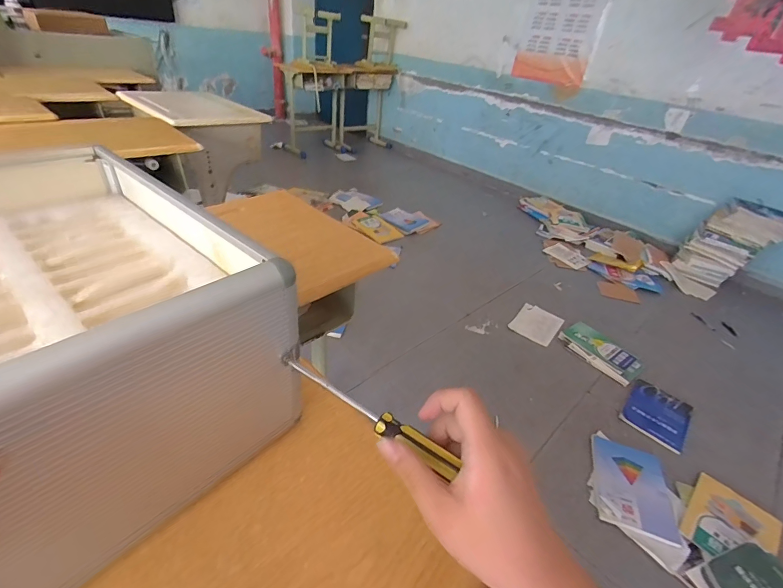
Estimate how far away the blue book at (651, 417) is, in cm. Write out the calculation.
Opposite edges: (626, 399), (687, 433)
Actual size ≈ 24.8 cm
Apparent size = √((687 - 626)² + (433 - 399)²) = 70 px
Focal length ≈ 380 px
Depth = focal length · actual size / apparent size = 380 · 24.8 / 70 = 134.6 cm
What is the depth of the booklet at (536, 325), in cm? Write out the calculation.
Opposite edges: (516, 314), (556, 335)
Actual size ≈ 20.6 cm
Apparent size = √((556 - 516)² + (335 - 314)²) = 45 px
Depth = focal length · actual size / apparent size = 380 · 20.6 / 45 = 174.0 cm
